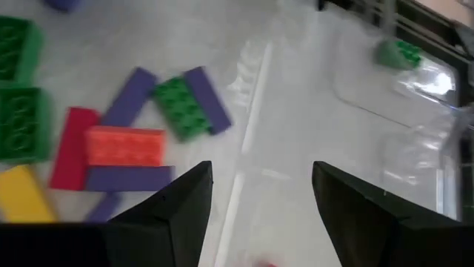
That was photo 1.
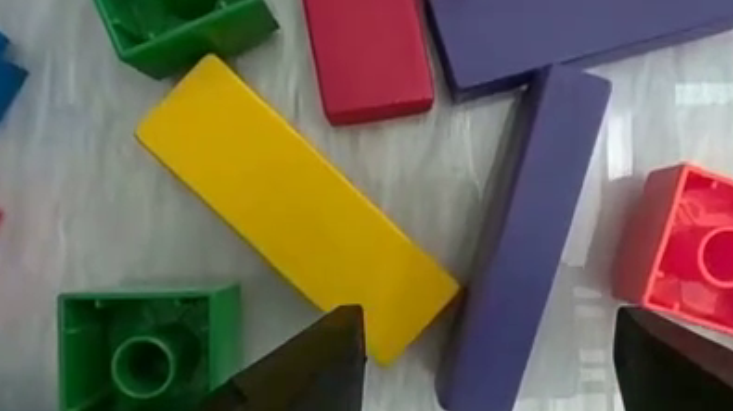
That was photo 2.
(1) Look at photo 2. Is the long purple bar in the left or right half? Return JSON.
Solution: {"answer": "right"}
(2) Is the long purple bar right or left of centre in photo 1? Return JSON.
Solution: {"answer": "left"}
